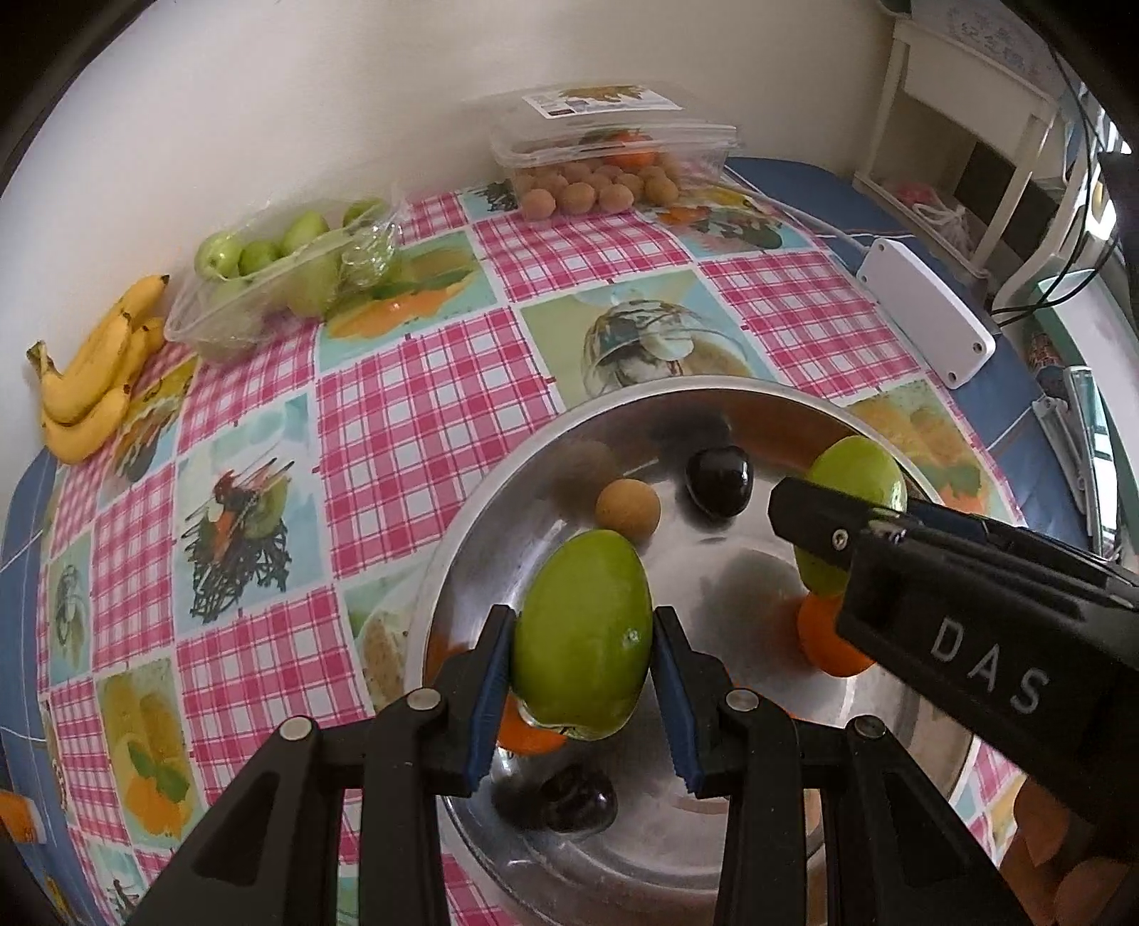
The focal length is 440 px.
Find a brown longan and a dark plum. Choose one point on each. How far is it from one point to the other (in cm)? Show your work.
Brown longan: pixel (627, 507), depth ≈ 16.4 cm
Dark plum: pixel (719, 478), depth ≈ 16.9 cm
Difference across the image ≈ 4.0 cm
Depth difference = 16.9 - 16.4 = 0.5 cm
Total distance = sqrt(difference across the image^2 + depth difference^2) = sqrt(4.0^2 + 0.5^2) = 4.0 cm
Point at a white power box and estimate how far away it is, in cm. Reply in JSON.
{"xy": [925, 313], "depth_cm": 21.2}
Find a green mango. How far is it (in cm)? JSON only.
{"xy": [582, 642], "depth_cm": 9.8}
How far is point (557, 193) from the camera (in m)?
0.27
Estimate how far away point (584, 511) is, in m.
0.18
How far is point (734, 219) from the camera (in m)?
0.28
